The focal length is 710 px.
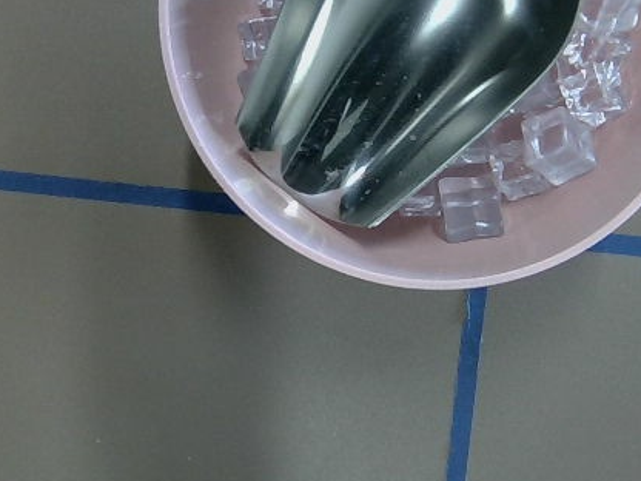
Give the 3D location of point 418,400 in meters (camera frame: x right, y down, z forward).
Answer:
(0.049, 0.079, 0.360)

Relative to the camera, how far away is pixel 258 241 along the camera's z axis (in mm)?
355

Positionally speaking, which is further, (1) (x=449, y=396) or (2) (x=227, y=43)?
(1) (x=449, y=396)

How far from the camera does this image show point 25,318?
1.175ft

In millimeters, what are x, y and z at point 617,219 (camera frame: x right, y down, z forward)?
(107, -8, 258)

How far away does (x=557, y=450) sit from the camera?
1.187ft

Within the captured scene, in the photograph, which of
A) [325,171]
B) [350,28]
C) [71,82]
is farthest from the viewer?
[71,82]

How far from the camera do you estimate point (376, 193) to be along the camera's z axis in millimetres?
288

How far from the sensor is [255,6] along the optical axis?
0.309m

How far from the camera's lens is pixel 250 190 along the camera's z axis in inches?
10.56

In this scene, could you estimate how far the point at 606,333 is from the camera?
35.7 centimetres

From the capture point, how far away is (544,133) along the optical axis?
0.299 meters

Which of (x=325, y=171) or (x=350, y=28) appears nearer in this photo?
(x=350, y=28)

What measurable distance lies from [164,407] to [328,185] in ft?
0.495

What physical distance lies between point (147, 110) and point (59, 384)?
0.474 ft

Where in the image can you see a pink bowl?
(281, 225)

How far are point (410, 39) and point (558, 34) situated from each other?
0.177 feet

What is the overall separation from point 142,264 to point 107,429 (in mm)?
85
